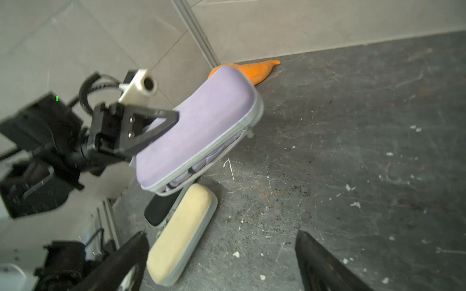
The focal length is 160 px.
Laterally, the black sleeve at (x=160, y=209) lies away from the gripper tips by 14.9 centimeters left.
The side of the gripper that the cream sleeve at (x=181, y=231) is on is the left.
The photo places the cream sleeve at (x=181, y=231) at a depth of 30.9 centimeters.
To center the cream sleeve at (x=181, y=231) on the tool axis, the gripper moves 8.3 centimeters left and 18.6 centimeters down.
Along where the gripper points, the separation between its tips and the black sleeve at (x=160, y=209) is 21.2 centimeters.
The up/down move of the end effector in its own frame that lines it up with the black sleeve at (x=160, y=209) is 20.2 centimeters down.
